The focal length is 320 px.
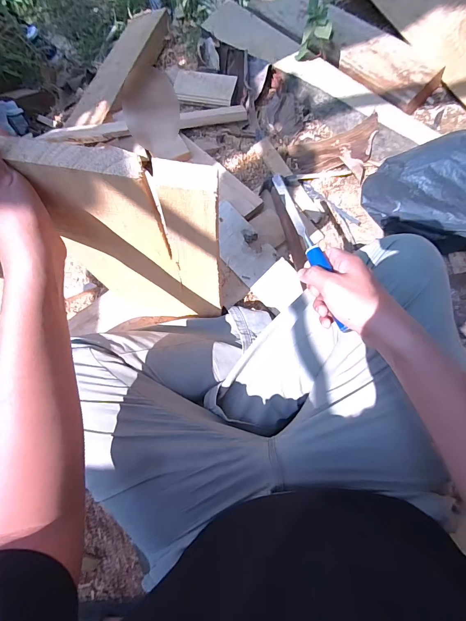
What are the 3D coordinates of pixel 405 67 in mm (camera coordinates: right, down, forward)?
(384, -540, 718)

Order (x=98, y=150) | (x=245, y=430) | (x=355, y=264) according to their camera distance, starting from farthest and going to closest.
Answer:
(x=245, y=430) > (x=355, y=264) > (x=98, y=150)

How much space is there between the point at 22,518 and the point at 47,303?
18.4cm

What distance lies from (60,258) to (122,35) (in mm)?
1070

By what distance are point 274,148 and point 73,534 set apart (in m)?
0.781

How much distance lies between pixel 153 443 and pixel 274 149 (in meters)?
0.663

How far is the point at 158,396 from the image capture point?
500 millimetres

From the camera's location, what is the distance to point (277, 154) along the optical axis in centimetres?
74.1

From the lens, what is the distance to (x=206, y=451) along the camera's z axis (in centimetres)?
46.3

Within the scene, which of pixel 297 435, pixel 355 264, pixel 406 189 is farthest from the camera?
pixel 406 189

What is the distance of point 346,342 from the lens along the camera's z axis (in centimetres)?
44.9

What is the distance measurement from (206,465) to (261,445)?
0.270ft

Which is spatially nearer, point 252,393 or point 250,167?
point 252,393

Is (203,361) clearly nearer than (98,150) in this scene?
No

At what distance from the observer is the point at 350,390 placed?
16.94 inches

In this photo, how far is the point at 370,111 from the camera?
0.716m

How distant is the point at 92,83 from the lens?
88.2 centimetres

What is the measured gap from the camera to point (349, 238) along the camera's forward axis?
0.722 meters

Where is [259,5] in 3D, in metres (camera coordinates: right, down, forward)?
(0.073, -0.834, 0.880)

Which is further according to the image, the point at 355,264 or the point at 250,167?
the point at 250,167

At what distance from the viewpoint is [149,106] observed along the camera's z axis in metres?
0.804

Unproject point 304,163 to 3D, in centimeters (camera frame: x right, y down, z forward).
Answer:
(16.9, -34.9, 76.7)

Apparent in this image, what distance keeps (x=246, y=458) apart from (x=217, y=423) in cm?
7.6
